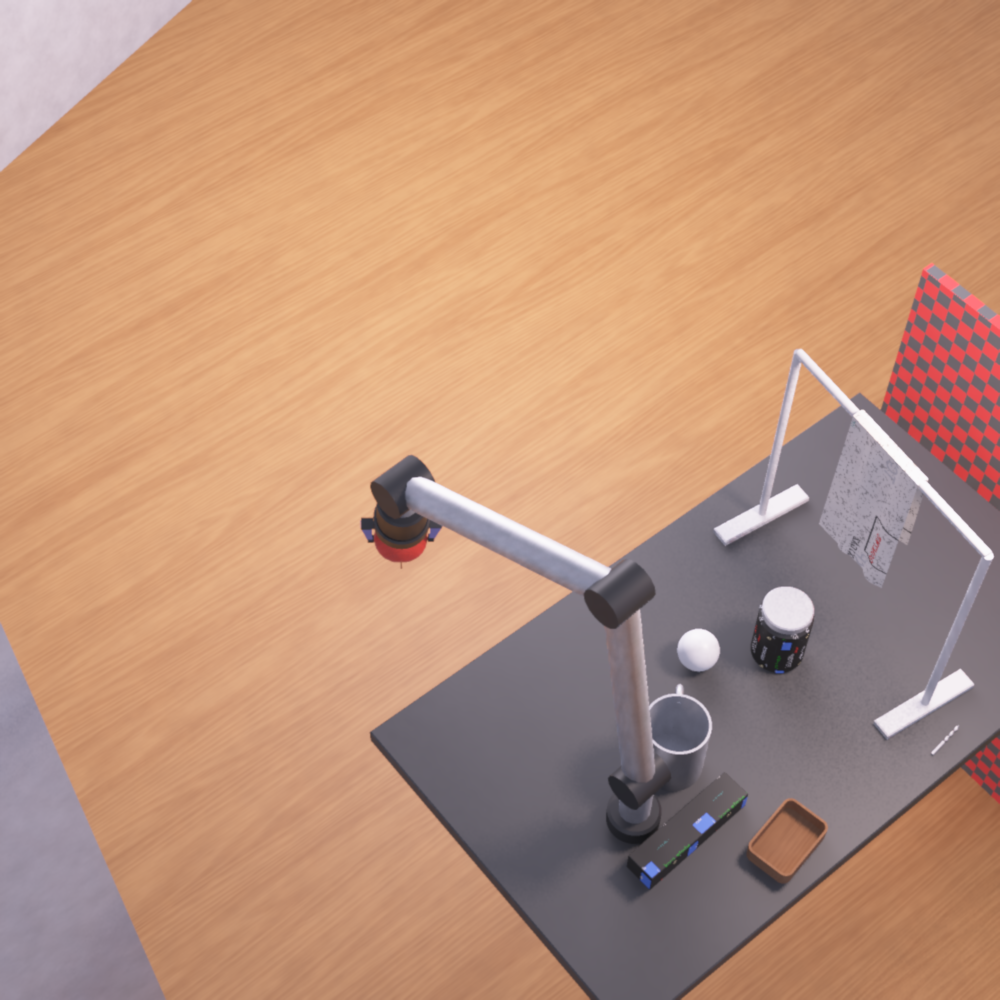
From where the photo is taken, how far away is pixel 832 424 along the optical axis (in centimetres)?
279.1

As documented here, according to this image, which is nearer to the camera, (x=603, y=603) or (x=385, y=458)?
(x=603, y=603)

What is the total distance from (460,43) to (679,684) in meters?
2.653

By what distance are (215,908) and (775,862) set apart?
1272 millimetres

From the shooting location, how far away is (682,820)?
2.350 m

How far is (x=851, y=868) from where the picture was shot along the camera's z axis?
327.0 cm

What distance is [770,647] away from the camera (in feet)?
8.112

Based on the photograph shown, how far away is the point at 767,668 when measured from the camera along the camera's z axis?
2518 mm

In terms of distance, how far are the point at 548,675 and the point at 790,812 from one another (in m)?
0.394

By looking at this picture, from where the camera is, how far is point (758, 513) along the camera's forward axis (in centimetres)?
267.3

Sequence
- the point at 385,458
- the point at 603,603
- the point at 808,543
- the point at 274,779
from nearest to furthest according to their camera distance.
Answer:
1. the point at 603,603
2. the point at 808,543
3. the point at 274,779
4. the point at 385,458

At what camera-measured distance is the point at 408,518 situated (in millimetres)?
2248

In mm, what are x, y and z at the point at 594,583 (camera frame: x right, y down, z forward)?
(109, 96, 2002)

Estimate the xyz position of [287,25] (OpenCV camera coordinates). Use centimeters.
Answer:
(-56.6, -126.5, 463.7)

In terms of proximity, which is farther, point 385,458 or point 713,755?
point 385,458

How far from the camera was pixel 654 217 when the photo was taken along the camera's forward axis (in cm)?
424.0

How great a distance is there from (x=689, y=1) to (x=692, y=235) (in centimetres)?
86.9
